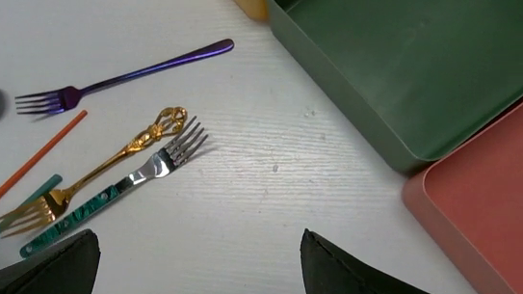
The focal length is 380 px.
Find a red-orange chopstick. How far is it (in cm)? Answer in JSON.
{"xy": [4, 188], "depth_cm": 37.2}
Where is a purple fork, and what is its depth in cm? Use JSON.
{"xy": [55, 101], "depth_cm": 37.0}
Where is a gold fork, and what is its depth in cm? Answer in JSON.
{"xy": [39, 212], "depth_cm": 36.1}
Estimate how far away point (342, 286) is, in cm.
10.4
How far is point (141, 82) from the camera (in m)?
0.355
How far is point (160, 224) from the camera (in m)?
0.338
